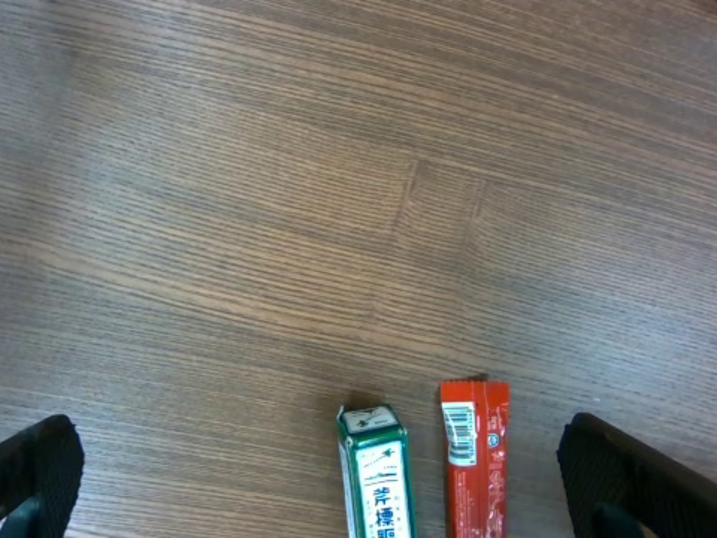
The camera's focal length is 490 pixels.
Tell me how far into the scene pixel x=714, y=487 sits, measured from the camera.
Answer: 6.9 centimetres
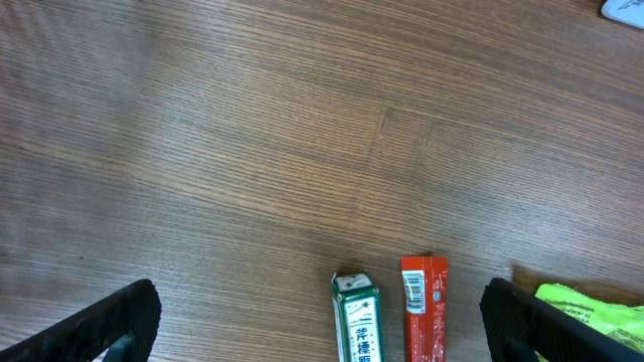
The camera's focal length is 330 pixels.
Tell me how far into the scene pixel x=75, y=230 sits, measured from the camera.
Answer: 22.4 centimetres
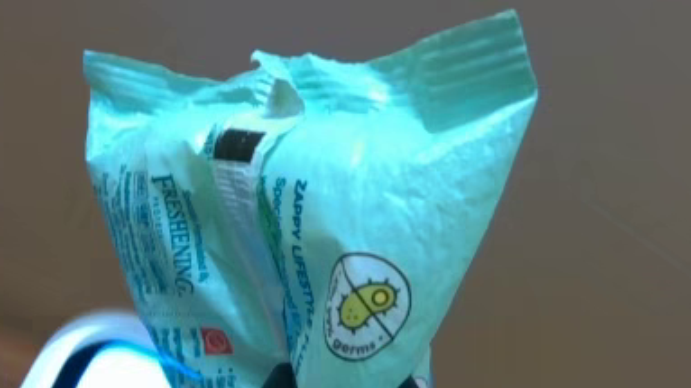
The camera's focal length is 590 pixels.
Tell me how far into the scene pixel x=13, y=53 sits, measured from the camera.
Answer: 22.2 centimetres
